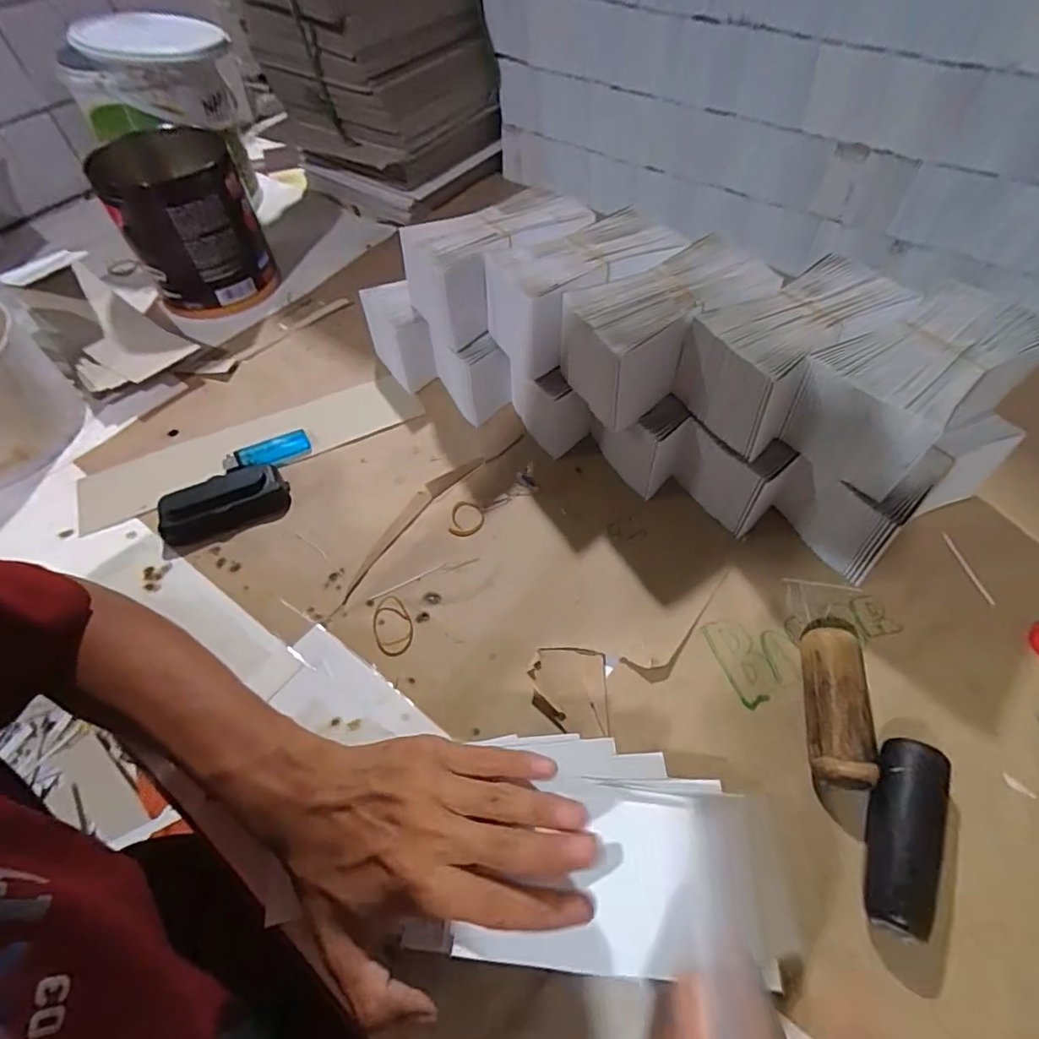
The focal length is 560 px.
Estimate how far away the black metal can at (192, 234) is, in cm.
66.6
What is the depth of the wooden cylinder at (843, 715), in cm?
38.2
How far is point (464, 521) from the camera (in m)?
0.50
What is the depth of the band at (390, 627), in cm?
44.1
